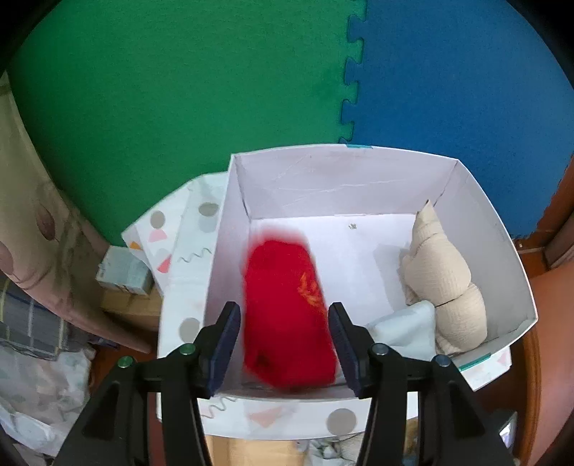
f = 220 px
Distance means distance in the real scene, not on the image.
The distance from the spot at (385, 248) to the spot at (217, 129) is 32.6 cm.
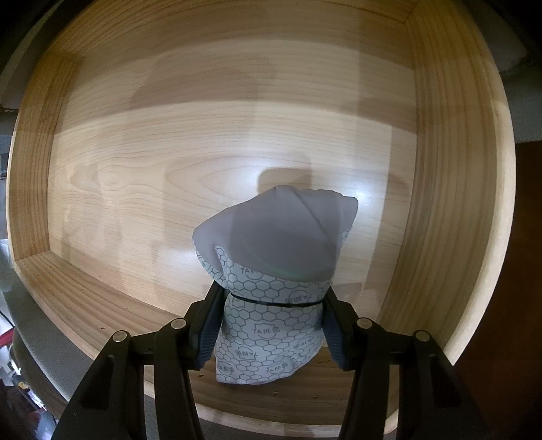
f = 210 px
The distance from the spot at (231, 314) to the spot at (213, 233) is 4.2 cm.
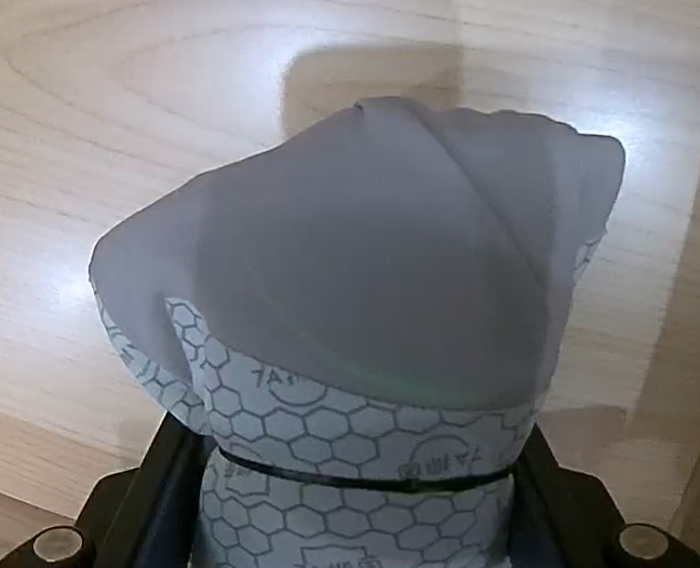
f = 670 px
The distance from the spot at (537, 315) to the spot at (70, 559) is 6.8 cm.
